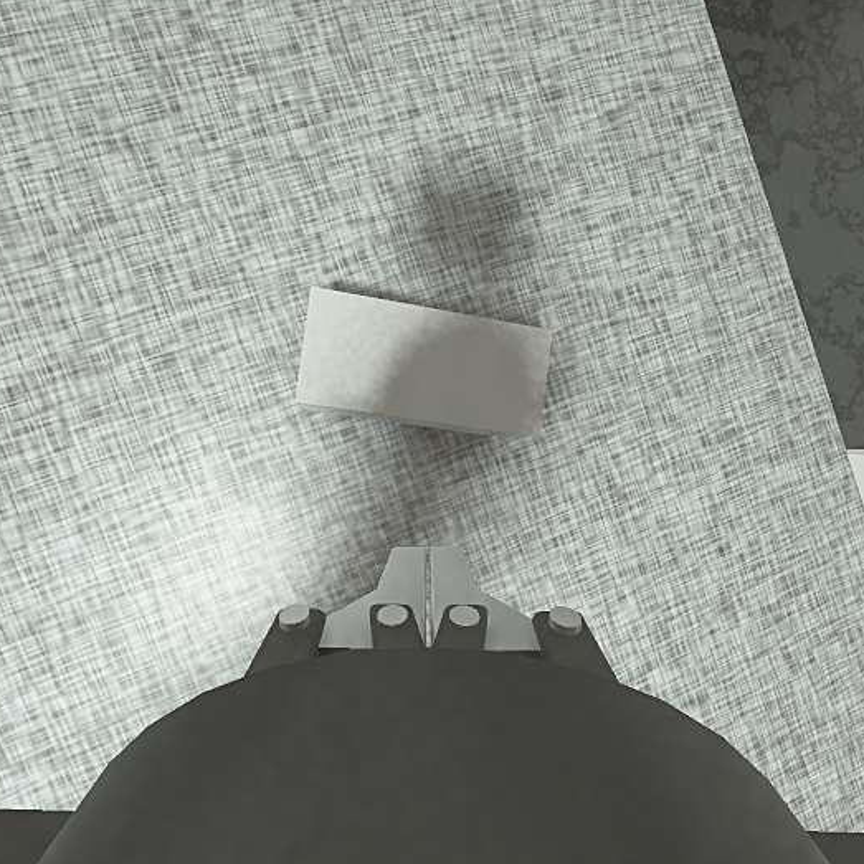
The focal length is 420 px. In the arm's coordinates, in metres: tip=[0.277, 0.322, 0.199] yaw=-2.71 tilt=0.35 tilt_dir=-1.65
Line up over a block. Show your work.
Block: at (422, 365)
Where the gripper would land: (383, 504)
Error right in the picture ≈ 0.015 m
Error up in the picture ≈ 0.068 m
Picture right, in the arm's axes = (cos(yaw), sin(yaw)) = (cos(-2.71), sin(-2.71)) = (-0.908, -0.418)
Picture up, in the arm's axes = (-sin(yaw), cos(yaw)) = (0.418, -0.908)
Move = error right × picture right + error up × picture up = 0.015 × (-0.908, -0.418) + 0.068 × (0.418, -0.908) = (0.015, -0.068) m
New position = tip + move = (0.277, 0.322) + (0.015, -0.068) = (0.292, 0.254) m
Length of the move = √(0.015² + (-0.068)²) = 0.070 m
Lined up to begin with (within 0.02 m)? 0.070 ≥ 0.02, so no
